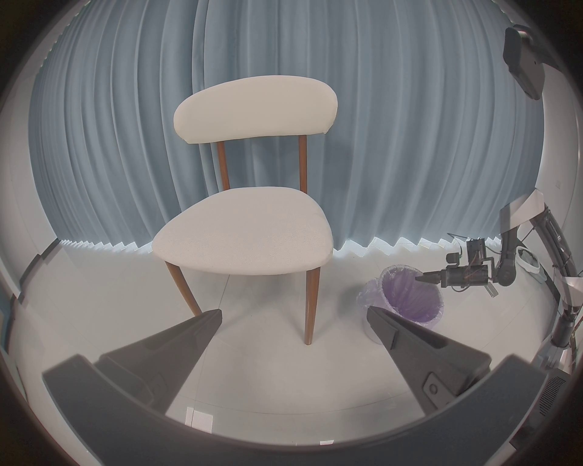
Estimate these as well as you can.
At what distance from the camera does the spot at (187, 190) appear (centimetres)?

67.2 centimetres.

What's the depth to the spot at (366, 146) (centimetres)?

62.9 centimetres.

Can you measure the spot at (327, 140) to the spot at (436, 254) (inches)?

41.0 inches.

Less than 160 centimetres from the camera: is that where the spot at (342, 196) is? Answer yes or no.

Yes.

